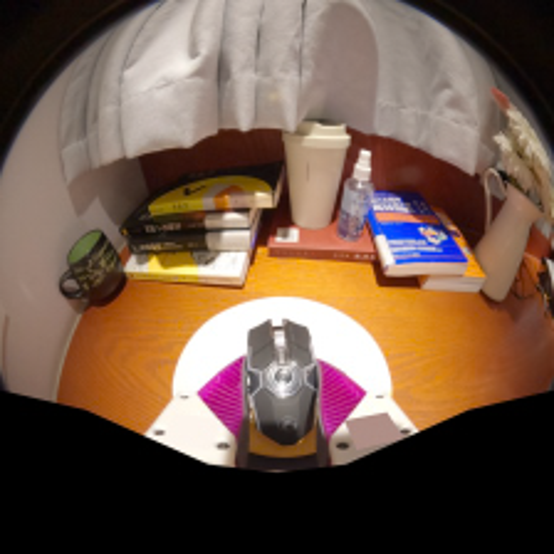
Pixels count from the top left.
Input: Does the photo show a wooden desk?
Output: Yes
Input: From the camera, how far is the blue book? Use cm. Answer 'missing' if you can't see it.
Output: 26.4 centimeters
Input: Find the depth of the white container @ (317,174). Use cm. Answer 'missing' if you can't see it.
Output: 26.0 centimeters
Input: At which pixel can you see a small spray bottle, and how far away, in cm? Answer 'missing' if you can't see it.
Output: (357,194), 25.6 centimeters
